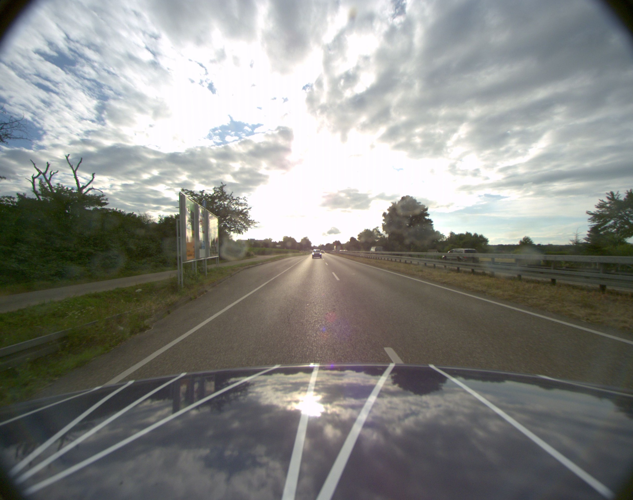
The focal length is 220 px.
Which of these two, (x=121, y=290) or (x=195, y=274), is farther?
(x=195, y=274)

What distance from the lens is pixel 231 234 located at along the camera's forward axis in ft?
131

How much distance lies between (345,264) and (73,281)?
1978 centimetres

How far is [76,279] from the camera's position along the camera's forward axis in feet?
36.1

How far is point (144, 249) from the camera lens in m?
17.6

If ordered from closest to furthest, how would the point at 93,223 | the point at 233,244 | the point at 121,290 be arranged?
the point at 121,290, the point at 93,223, the point at 233,244

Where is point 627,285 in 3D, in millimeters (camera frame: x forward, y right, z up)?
(5700, 7935, -839)

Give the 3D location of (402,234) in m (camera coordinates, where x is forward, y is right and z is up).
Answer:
(46.69, 17.75, 3.85)

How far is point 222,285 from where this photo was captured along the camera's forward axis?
10991 millimetres

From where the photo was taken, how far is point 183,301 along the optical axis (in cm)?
711

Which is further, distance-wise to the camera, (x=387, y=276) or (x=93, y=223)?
(x=93, y=223)

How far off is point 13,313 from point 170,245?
15646 mm

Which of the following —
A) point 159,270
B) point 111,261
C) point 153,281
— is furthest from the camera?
point 159,270

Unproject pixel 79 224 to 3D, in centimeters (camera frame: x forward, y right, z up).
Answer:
(1383, -1483, 171)

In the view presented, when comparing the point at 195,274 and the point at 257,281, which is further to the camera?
the point at 257,281

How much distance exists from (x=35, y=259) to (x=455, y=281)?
19881mm

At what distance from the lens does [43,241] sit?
11860 mm

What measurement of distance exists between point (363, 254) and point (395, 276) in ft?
88.5

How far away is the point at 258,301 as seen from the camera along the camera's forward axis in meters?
7.46

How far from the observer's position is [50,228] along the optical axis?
1244 centimetres

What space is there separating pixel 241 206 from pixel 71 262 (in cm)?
2183

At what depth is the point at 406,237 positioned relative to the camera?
46.6 meters

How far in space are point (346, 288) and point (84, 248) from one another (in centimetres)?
1547
